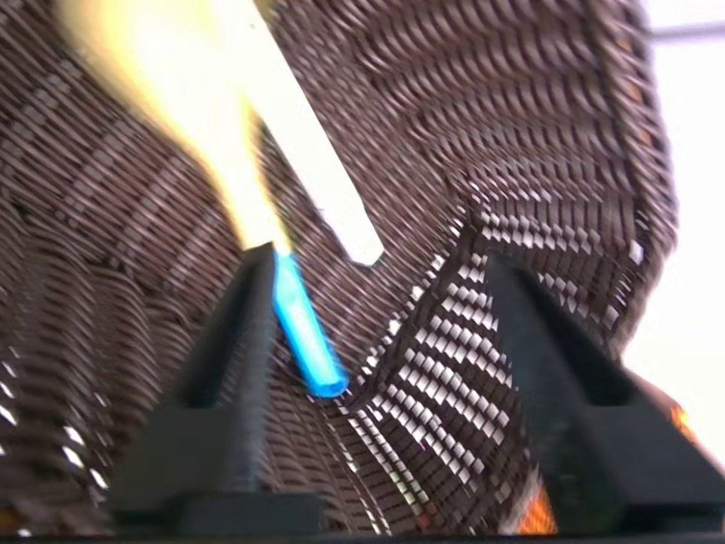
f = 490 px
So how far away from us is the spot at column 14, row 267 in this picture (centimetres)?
12.0 cm.
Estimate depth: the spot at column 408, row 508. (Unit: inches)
8.3 in.
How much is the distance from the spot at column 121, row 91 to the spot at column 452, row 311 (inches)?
7.0 in.
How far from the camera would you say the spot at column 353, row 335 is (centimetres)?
24.2 cm.
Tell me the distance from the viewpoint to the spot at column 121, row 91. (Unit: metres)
0.150 m.
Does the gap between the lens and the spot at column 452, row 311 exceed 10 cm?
Yes.
